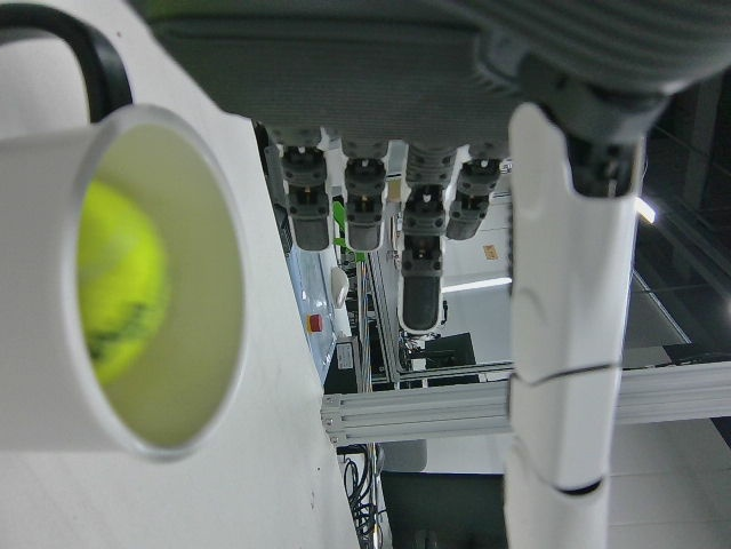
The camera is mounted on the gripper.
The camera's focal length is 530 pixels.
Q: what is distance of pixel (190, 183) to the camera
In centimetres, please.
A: Roughly 13.1 cm.
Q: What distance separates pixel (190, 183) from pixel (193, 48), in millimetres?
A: Roughly 59 mm.
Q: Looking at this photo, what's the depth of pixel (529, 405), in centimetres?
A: Roughly 10.4 cm.
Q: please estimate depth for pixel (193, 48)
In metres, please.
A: Roughly 0.076 m.
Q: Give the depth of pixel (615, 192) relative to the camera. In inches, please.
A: Roughly 2.9 in.
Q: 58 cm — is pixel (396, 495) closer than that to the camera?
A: No.
